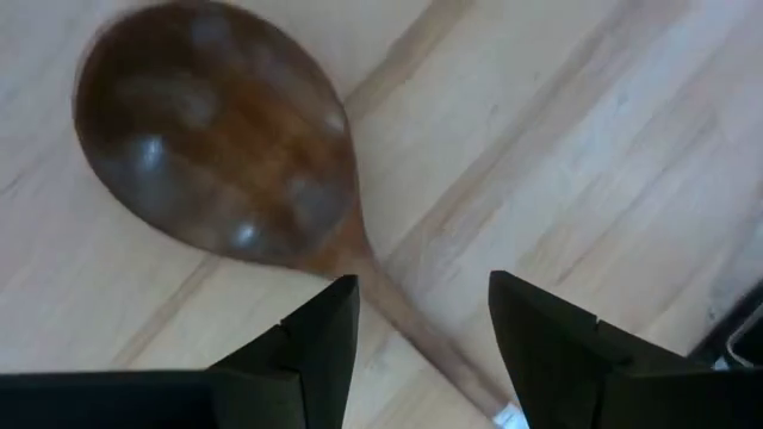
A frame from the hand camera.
Along its own axes, the gripper should go toward the wooden spoon at x=227, y=155 by 5.3 cm left and 3.6 cm up.
The forward offset of the wooden spoon at x=227, y=155 from the gripper's fingertips along the gripper's pointing direction is 0.7 cm.
